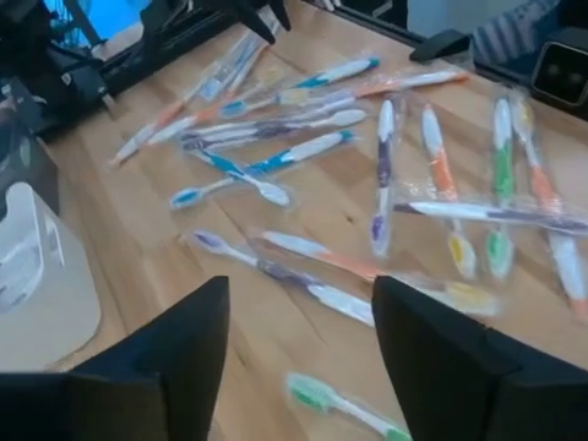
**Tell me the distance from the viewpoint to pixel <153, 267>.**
About 345 millimeters.

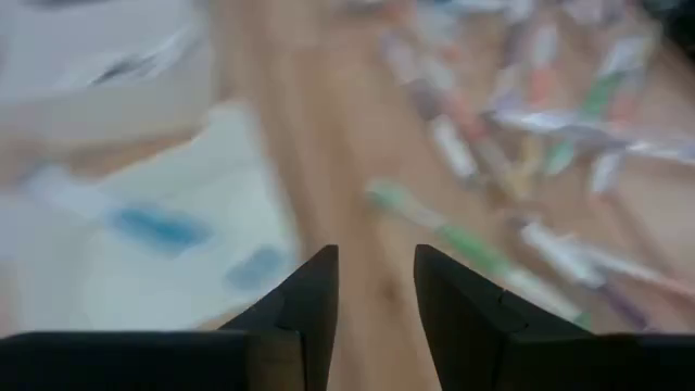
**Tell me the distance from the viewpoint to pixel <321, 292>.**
About 72 millimeters.

